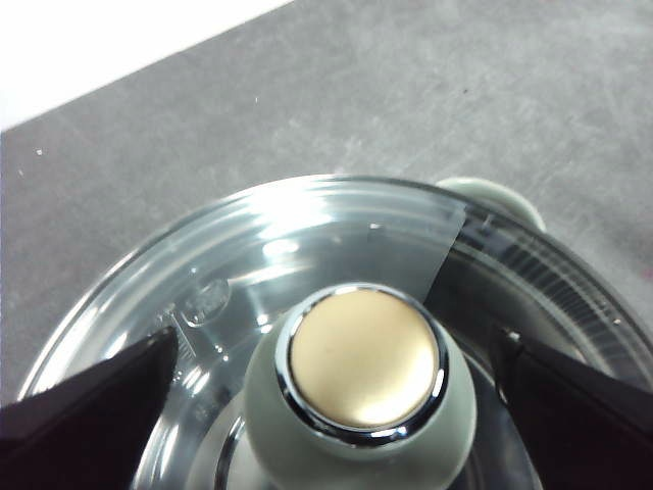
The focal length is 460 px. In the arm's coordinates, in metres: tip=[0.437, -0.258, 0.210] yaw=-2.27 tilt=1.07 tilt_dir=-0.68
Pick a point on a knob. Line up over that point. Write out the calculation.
Knob: at (364, 381)
Where the gripper would land: (333, 339)
Offset right in the picture ≈ 0.008 m
Offset up in the picture ≈ -0.014 m
Picture right, in the arm's axes = (cos(yaw), sin(yaw)) = (cos(-2.27), sin(-2.27)) = (-0.644, -0.765)
Picture up, in the arm's axes = (-sin(yaw), cos(yaw)) = (0.765, -0.644)
Move = offset right × picture right + offset up × picture up = 0.008 × (-0.644, -0.765) + (-0.014) × (0.765, -0.644) = (-0.016, 0.003) m
New position = tip + move = (0.437, -0.258) + (-0.016, 0.003) = (0.421, -0.255) m
Distance to move = √((-0.016)² + 0.003²) = 0.016 m
Lined up already (within 0.02 m)? 0.016 < 0.02, so yes
